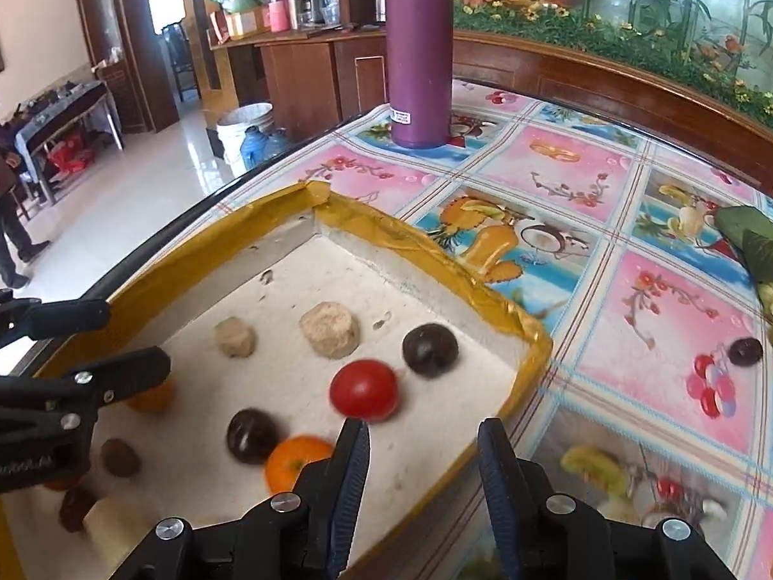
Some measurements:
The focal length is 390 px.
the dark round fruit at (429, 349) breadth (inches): 1
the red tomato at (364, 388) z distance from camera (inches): 7
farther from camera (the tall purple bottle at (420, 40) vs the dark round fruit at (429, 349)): tall purple bottle
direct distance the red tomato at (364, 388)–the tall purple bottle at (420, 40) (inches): 12
